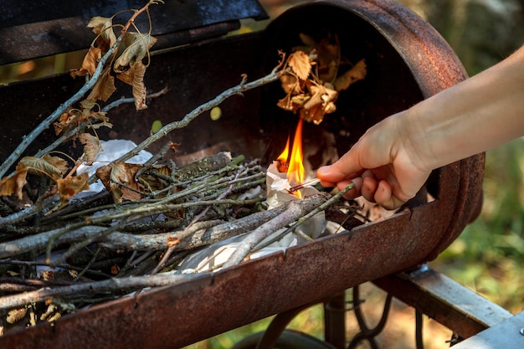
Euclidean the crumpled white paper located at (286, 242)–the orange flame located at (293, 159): 13.1 cm.
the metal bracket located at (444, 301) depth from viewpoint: 112.6 cm.
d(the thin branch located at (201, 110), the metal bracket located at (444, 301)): 34.7 cm.
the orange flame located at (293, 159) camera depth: 111.8 cm.
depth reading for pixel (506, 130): 92.1 cm.
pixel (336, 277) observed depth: 98.8 cm.
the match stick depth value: 107.4 cm.
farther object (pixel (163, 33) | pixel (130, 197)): Pixel (163, 33).
